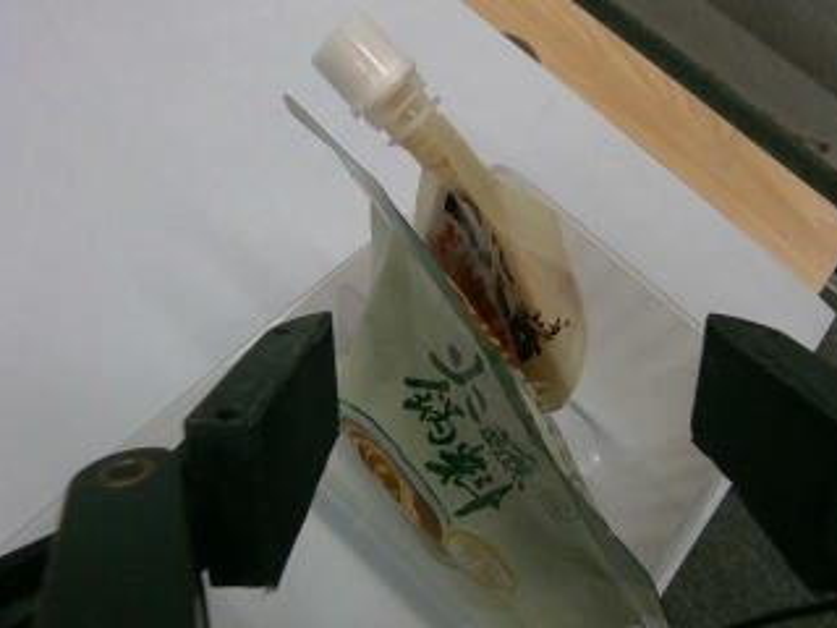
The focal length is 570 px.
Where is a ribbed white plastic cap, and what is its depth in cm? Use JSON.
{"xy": [362, 64], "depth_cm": 12.4}
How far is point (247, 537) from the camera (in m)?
0.07
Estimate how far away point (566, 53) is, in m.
0.39
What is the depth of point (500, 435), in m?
0.14
